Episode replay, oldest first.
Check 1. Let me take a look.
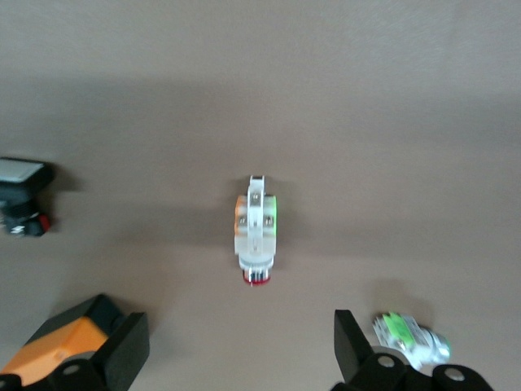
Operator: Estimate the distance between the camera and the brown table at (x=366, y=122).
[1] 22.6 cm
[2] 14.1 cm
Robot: 1
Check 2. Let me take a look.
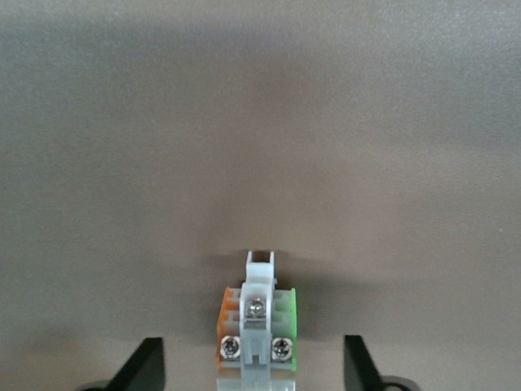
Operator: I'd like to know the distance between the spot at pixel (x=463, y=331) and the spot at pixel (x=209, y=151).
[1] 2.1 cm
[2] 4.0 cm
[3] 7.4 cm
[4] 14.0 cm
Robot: 4
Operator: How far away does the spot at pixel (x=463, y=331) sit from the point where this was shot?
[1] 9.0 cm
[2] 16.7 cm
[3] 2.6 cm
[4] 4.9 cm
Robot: 2
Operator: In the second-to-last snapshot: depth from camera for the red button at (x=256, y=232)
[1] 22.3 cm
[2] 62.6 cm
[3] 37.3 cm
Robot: 1
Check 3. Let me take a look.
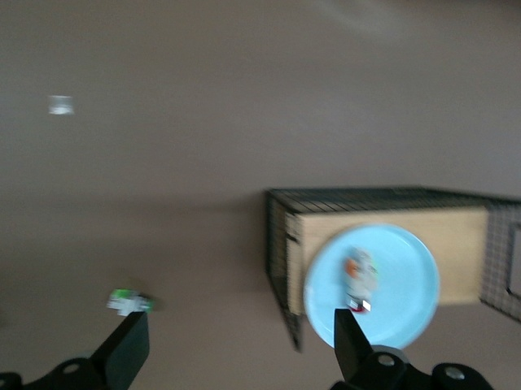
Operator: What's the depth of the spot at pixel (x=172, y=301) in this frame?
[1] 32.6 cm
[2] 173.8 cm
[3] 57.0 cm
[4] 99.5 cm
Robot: 3
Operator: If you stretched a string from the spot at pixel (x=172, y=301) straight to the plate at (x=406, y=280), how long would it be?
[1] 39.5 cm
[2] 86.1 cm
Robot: 1
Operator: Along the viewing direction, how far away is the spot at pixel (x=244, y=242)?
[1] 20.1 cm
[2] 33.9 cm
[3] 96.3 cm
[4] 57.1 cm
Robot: 4
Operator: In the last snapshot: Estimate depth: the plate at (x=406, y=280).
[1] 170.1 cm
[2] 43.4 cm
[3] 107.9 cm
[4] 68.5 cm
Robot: 2
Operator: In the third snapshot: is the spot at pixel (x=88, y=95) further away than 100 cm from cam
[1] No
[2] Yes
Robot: 1
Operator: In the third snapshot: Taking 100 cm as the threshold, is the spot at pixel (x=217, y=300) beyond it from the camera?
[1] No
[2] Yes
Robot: 1
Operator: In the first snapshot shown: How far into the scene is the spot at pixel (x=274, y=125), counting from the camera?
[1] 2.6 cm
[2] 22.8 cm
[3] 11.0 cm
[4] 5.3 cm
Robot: 2
